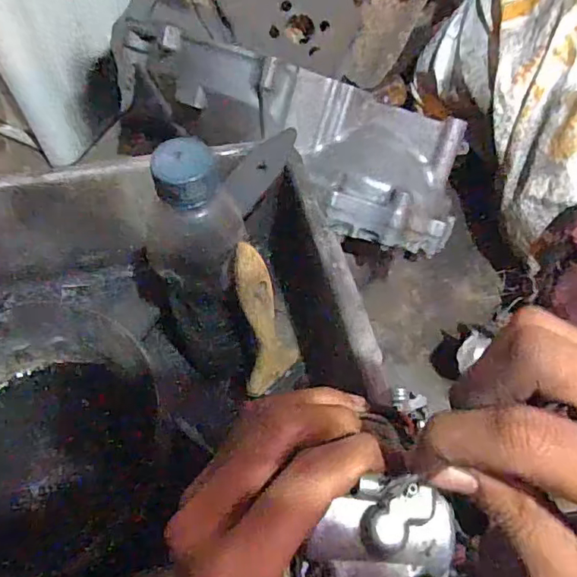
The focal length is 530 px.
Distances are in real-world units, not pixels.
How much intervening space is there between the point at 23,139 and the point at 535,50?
951mm

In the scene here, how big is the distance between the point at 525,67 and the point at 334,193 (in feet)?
1.45

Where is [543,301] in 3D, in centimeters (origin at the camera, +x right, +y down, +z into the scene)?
(39.4, 1.9, 81.4)

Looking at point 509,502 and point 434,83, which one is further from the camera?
point 434,83

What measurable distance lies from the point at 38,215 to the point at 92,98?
0.63m

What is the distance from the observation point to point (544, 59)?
0.79m

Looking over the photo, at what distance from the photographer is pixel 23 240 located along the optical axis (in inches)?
18.09

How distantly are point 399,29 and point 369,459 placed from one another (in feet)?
3.39

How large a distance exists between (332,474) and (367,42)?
1.04 meters

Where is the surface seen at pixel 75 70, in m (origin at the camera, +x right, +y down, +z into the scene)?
(-0.380, -0.388, 0.940)

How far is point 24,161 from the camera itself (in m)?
1.10

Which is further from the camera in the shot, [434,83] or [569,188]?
[434,83]

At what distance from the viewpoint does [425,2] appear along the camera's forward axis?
1.01 metres

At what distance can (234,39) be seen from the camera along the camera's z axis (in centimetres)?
97.8

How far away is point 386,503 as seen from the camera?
7.33 inches

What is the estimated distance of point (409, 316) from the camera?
0.91 m

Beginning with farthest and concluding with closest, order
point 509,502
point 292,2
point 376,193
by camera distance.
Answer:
point 292,2
point 376,193
point 509,502

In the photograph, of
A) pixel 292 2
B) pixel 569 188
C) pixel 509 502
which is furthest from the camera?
pixel 292 2

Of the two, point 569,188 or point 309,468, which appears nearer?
point 309,468

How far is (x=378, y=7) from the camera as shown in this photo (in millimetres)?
1015

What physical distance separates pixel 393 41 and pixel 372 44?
42 millimetres

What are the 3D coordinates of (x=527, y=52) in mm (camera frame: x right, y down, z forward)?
(364, -361, 804)

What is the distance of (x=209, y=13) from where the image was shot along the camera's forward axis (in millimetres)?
969
